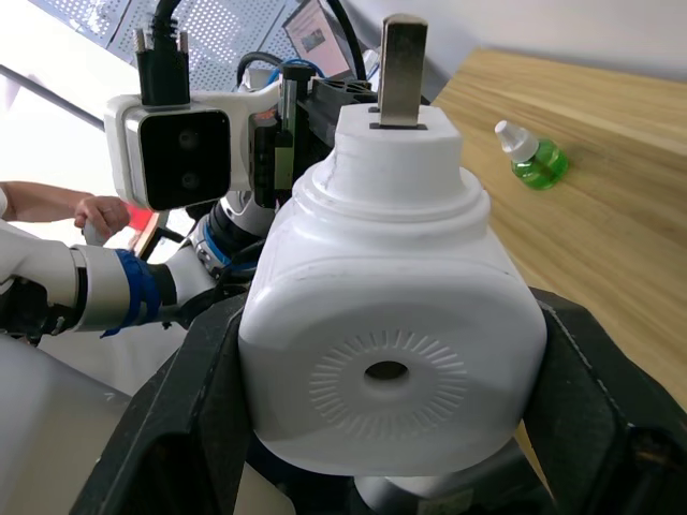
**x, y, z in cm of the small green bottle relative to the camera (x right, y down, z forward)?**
18.2, -8.2, 38.6

